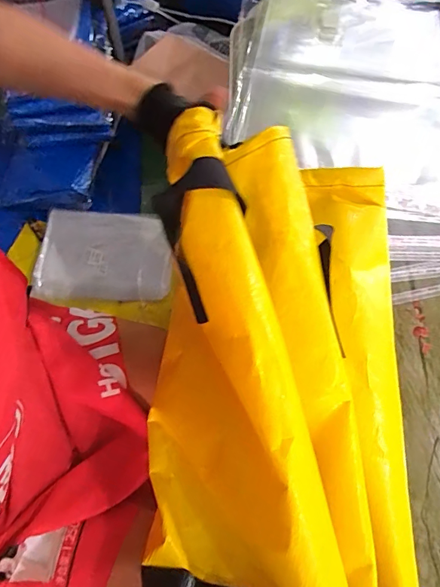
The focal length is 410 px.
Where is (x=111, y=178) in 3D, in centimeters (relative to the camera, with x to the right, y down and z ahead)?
(-31.1, -33.0, 117.1)

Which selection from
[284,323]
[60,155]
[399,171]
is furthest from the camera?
[60,155]

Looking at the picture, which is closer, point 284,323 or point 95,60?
point 284,323

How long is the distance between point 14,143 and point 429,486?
119.1 cm

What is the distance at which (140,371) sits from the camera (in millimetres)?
464

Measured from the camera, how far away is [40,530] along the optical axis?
1.292ft

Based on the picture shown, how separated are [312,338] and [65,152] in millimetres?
1053

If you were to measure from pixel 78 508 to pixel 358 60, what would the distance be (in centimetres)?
74.7

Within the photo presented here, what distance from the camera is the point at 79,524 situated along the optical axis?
414 millimetres

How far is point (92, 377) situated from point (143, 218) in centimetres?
67.0

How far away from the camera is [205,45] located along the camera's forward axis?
1.251 m

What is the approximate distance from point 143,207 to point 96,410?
31.30 inches

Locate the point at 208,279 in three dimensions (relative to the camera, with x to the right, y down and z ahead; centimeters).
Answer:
(-0.9, -1.1, 31.4)

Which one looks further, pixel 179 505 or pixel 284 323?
pixel 179 505

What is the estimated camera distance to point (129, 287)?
3.308 ft

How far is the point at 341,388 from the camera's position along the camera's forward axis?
1.045 ft

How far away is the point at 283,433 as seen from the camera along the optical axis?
0.279m

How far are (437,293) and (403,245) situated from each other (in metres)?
0.072

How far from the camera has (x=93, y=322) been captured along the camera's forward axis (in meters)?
0.518

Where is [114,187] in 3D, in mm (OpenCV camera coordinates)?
(-306, -308, 1184)

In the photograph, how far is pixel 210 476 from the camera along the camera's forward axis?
1.124ft

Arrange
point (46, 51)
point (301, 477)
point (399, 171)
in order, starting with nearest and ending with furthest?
1. point (301, 477)
2. point (46, 51)
3. point (399, 171)

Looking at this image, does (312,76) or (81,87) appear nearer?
(81,87)
